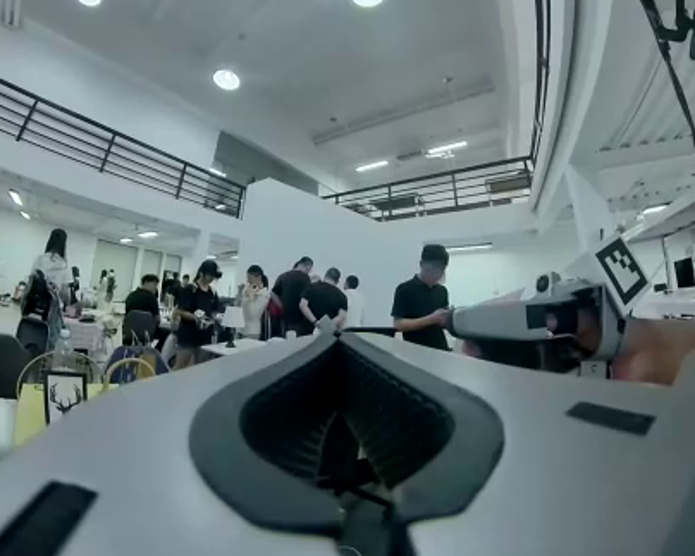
Input: What's nearer the camera in this picture, point (331, 188) or point (159, 183)?
Output: point (159, 183)
Input: Which is at less depth: point (339, 229) or point (289, 317)?
Output: point (289, 317)
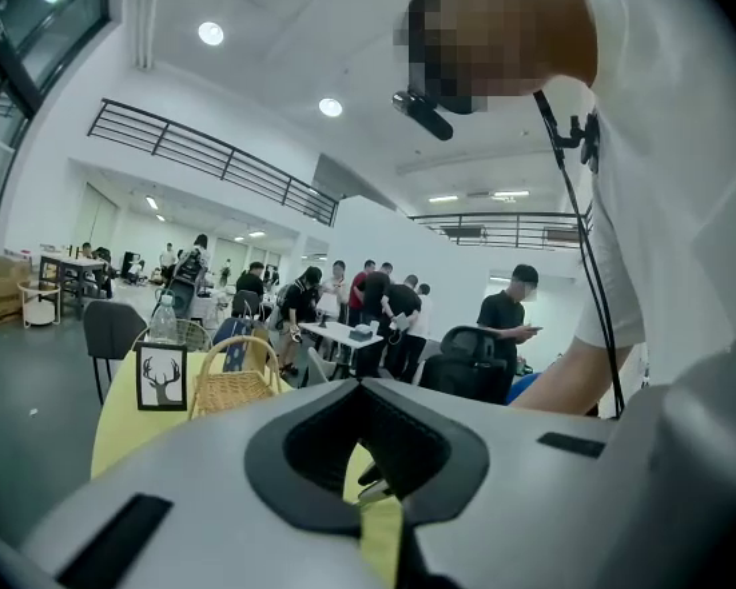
Input: What's nearer the camera in this picture, point (381, 143) or point (517, 142)?
Output: point (517, 142)
Input: Which is at less depth: point (464, 131) or point (458, 209)?
Output: point (464, 131)
